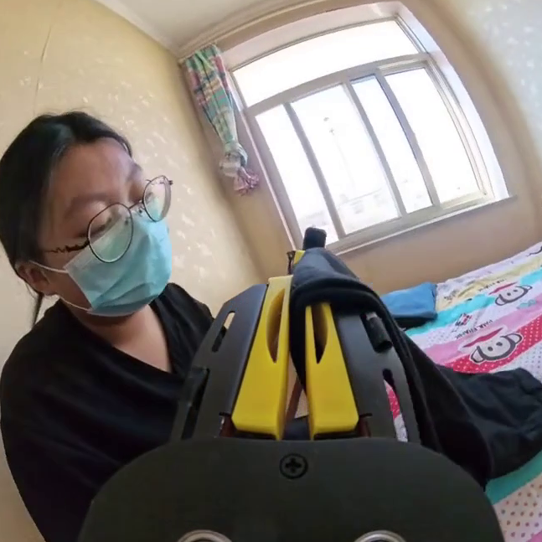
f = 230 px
depth at point x=242, y=204 ... 1.76 meters
point x=208, y=205 distance from viewpoint ... 1.44 meters
depth of point x=203, y=268 ... 1.23 meters
farthest of point x=189, y=252 and point x=452, y=131 ... point x=452, y=131
point x=452, y=131 distance from point x=189, y=119 ... 2.06 meters
sensor-to-point x=189, y=119 distance ... 1.52 meters
point x=190, y=141 depth from viewpoint ... 1.45 meters
